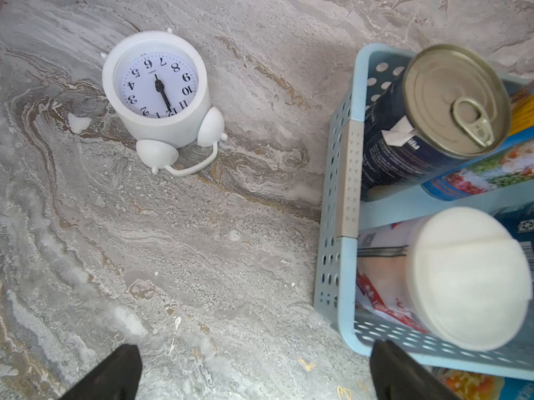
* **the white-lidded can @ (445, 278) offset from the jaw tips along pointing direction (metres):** 0.03
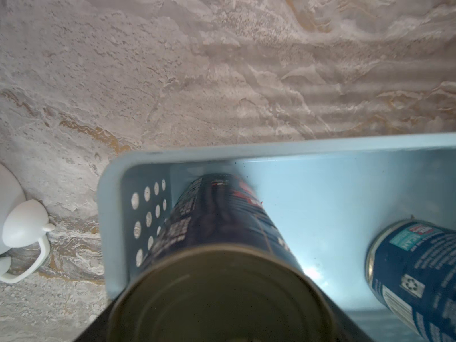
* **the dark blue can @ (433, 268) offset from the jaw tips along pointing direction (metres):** 0.03
